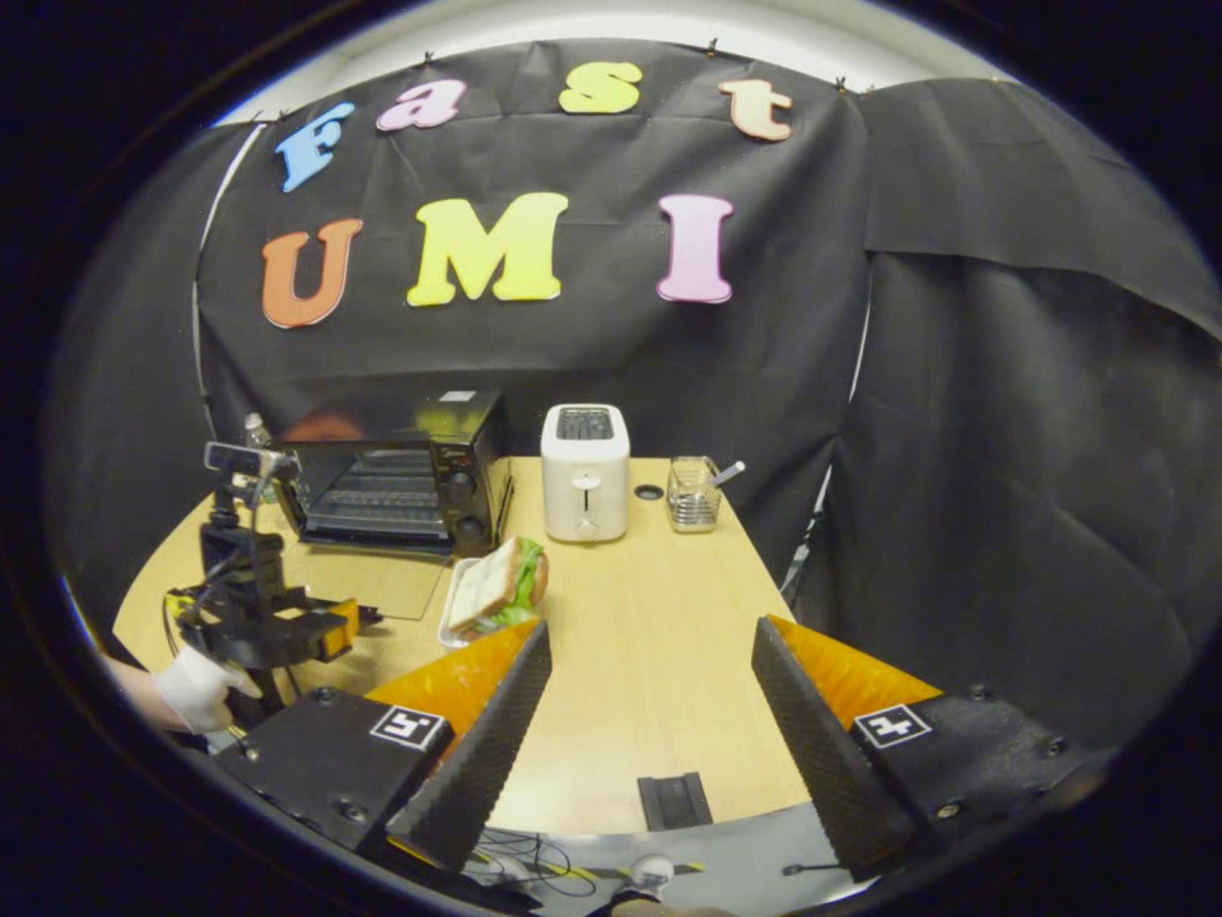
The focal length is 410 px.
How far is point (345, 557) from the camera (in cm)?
49.4
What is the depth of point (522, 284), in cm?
79.0
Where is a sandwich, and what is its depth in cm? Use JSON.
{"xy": [505, 581], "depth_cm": 42.2}
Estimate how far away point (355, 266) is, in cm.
68.9
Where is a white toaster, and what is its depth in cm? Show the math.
Pixel: (584, 431)
Edge pixels: (542, 473), (628, 473)
Apparent size = 628 - 542 = 86 px
Physical size ~ 11.7 cm
Depth = focal length * physical size / apparent size = 410 * 11.7 / 86 = 55.8 cm
